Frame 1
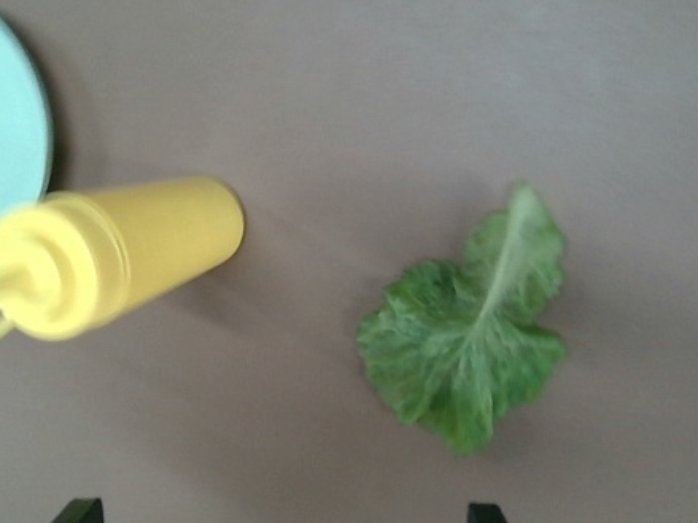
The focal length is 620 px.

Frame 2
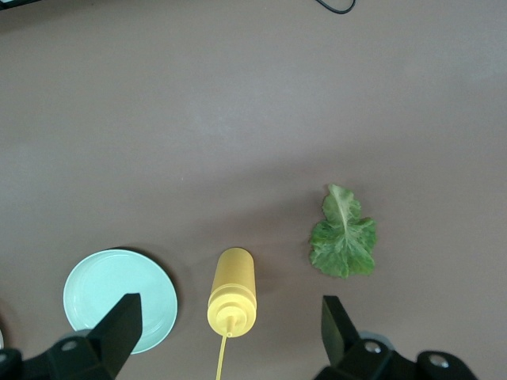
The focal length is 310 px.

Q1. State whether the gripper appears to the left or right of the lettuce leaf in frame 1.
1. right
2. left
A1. 2.

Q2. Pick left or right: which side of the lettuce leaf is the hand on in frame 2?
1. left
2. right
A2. 1.

